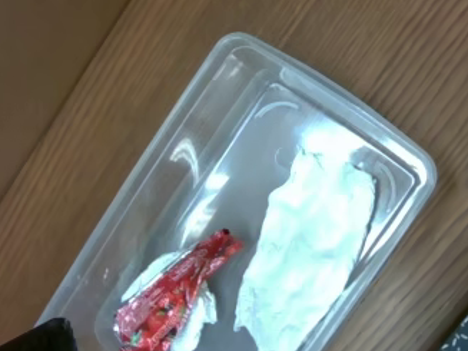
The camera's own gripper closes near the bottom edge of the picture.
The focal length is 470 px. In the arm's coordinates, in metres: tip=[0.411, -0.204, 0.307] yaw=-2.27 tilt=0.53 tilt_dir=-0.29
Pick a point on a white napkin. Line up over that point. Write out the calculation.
White napkin: pixel (302, 257)
Going straight down, the gripper lands at: (382, 235)
Error right in the image ≈ -0.068 m
Error up in the image ≈ -0.020 m
Image right, in the arm's axes = (cos(yaw), sin(yaw)) = (cos(-2.27), sin(-2.27)) = (-0.644, -0.765)
Image up, in the arm's axes = (-sin(yaw), cos(yaw)) = (0.765, -0.644)
Move = error right × image right + error up × image up = -0.068 × (-0.644, -0.765) + (-0.020) × (0.765, -0.644) = (0.028, 0.065) m
New position = tip + move = (0.411, -0.204) + (0.028, 0.065) = (0.439, -0.139) m
Distance to move = √(0.028² + 0.065²) = 0.071 m
Lined up before the move (within 0.02 m)? 0.071 ≥ 0.02, so no
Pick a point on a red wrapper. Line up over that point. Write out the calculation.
Red wrapper: pixel (175, 298)
Going straight down, the gripper lands at: (382, 235)
Error right in the image ≈ -0.175 m
Error up in the image ≈ -0.056 m
Image right, in the arm's axes = (cos(yaw), sin(yaw)) = (cos(-2.27), sin(-2.27)) = (-0.644, -0.765)
Image up, in the arm's axes = (-sin(yaw), cos(yaw)) = (0.765, -0.644)
Move = error right × image right + error up × image up = -0.175 × (-0.644, -0.765) + (-0.056) × (0.765, -0.644) = (0.070, 0.170) m
New position = tip + move = (0.411, -0.204) + (0.070, 0.170) = (0.481, -0.034) m
Distance to move = √(0.070² + 0.170²) = 0.184 m
Lined up before the move (within 0.02 m)? 0.184 ≥ 0.02, so no
